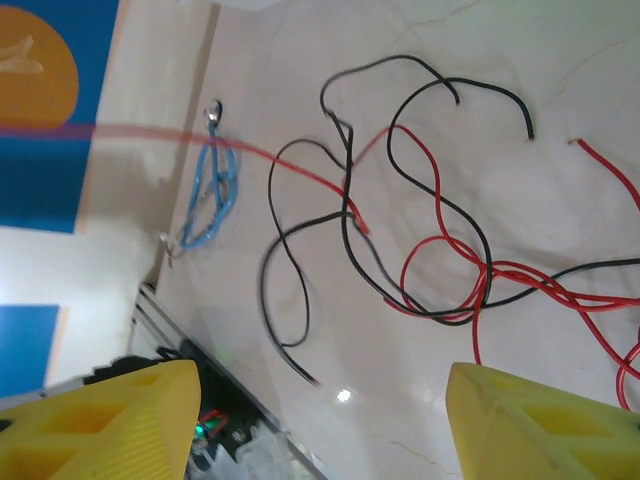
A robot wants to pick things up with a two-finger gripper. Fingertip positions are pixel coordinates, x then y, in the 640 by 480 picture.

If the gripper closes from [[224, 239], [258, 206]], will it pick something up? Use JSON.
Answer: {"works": false, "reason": "misses"}

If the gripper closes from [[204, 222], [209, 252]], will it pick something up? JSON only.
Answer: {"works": true}

